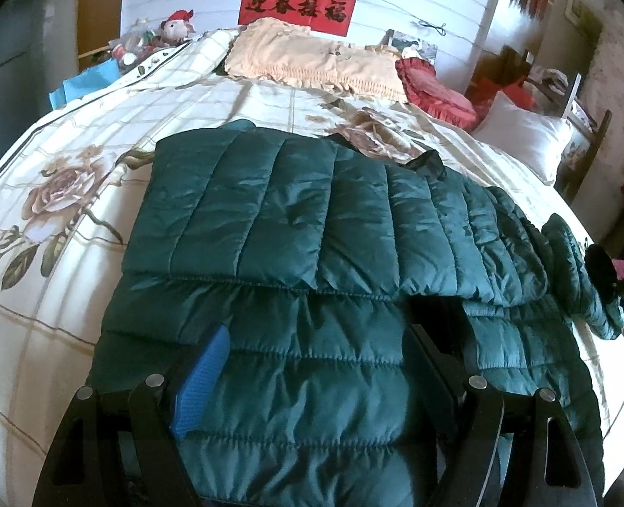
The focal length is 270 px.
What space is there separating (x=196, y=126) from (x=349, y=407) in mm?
425

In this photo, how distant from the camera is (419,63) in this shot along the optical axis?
924 millimetres

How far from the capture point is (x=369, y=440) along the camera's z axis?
11.0cm

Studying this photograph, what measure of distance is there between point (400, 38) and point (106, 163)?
1.243m

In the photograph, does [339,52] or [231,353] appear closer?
[231,353]

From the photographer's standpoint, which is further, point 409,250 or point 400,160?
point 400,160

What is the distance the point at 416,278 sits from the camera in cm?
16.5

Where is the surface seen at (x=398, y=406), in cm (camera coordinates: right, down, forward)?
(4.7, 8.3, 12.4)

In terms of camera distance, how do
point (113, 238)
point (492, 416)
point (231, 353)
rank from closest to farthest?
point (492, 416)
point (231, 353)
point (113, 238)

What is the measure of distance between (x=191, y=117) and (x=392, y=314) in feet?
1.440

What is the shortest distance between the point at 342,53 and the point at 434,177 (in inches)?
32.06

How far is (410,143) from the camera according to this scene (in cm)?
41.2

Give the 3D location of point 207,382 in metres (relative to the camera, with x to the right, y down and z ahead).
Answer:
(-0.038, 0.046, 0.083)

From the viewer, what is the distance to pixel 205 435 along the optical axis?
10.2cm

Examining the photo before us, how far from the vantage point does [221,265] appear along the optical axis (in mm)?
160

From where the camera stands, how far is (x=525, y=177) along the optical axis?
545 millimetres

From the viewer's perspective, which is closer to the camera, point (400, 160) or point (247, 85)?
point (400, 160)

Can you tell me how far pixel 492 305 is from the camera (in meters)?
0.193

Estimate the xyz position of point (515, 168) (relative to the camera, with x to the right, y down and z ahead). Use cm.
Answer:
(57.4, -24.7, 56.7)

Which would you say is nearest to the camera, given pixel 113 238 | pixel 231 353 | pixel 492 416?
pixel 492 416

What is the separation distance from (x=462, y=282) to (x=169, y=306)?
0.197m

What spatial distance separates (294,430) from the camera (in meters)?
0.111
